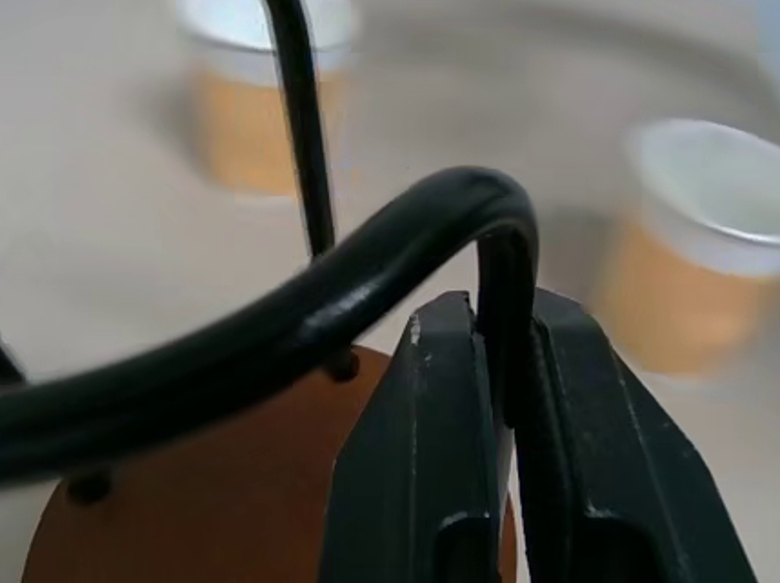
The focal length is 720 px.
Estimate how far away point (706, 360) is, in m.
0.27
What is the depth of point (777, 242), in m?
0.24
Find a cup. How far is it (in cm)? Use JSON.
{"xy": [682, 273], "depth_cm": 24.3}
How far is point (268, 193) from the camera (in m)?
0.33
